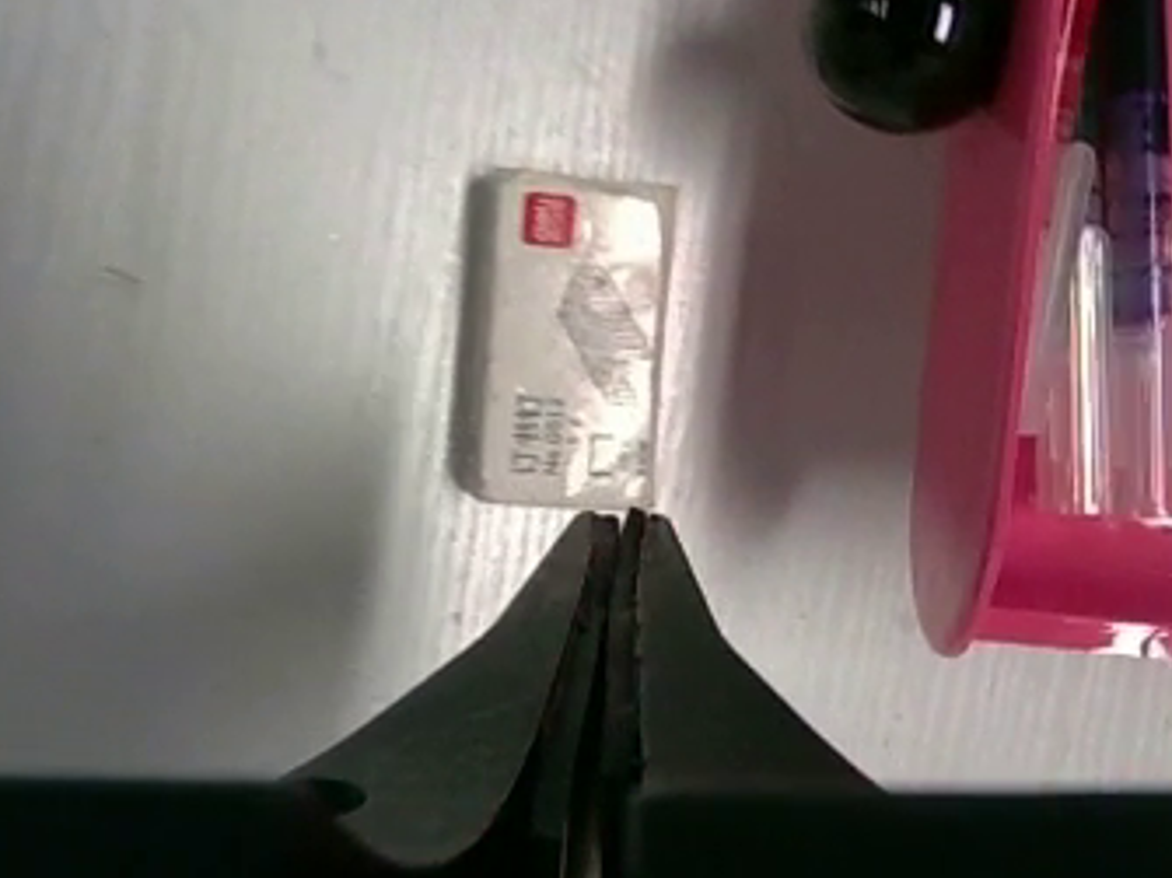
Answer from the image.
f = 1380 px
the small white eraser at pixel (565, 253) width estimate: 1.2 inches.
the small white eraser at pixel (565, 253) camera range: 8.7 inches.
the small white eraser at pixel (565, 253) long side: 2.1 inches.
